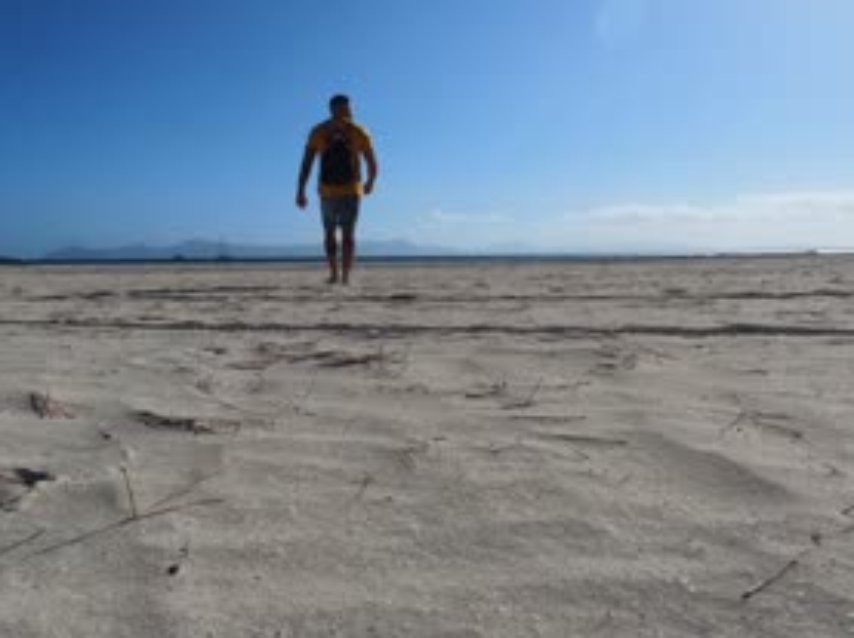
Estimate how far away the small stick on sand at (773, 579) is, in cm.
124.5
